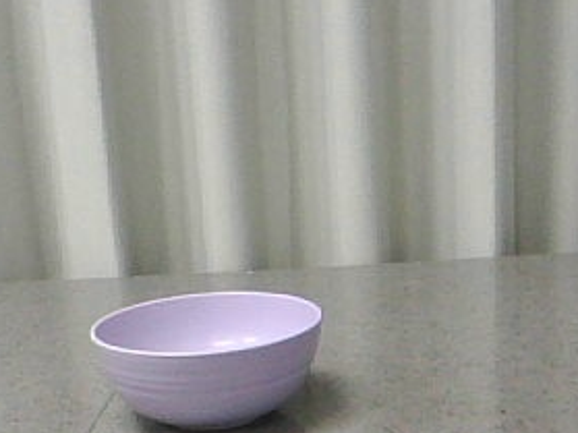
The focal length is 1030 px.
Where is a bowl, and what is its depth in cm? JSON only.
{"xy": [197, 361], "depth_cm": 52.4}
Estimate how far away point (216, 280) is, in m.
0.952
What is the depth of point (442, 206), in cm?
99.7
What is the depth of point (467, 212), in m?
0.981
